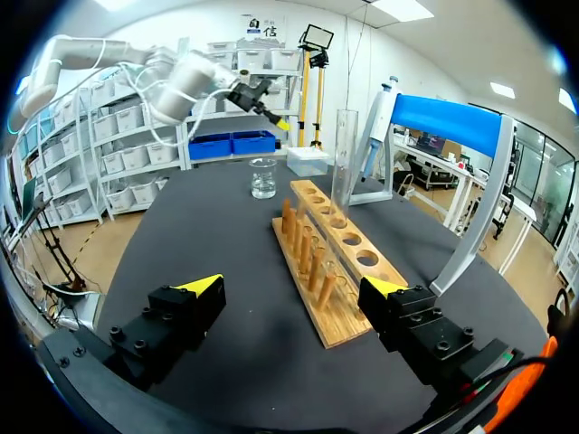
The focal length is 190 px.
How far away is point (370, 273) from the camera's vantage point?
0.485 feet

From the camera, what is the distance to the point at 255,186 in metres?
0.439

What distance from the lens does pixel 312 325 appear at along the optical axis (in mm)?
186

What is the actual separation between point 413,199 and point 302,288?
2650 mm

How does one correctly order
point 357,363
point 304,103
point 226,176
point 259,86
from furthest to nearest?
point 304,103 > point 226,176 > point 259,86 > point 357,363

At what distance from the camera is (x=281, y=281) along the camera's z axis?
0.793 feet

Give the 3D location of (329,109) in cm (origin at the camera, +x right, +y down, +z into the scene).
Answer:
(48.8, -135.6, 227.4)

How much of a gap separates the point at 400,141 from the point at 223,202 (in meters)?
2.102

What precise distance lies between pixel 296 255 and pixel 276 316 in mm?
91

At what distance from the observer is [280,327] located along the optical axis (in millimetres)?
182

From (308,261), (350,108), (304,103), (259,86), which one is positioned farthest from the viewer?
(350,108)

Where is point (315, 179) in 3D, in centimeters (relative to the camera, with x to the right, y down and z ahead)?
(6.6, -9.6, 57.1)

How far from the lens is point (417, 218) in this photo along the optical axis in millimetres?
391

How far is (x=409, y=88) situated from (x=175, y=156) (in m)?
3.734

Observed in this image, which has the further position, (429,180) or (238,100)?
(429,180)

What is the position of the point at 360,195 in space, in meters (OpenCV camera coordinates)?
(0.165, -0.038, 0.450)

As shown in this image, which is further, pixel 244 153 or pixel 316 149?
pixel 244 153

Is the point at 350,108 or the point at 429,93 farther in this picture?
the point at 429,93

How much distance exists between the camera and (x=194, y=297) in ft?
0.245

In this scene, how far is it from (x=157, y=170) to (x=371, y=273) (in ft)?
7.898

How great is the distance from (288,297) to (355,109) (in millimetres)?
2819

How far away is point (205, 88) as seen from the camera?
0.343m

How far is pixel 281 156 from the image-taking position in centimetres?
233.7
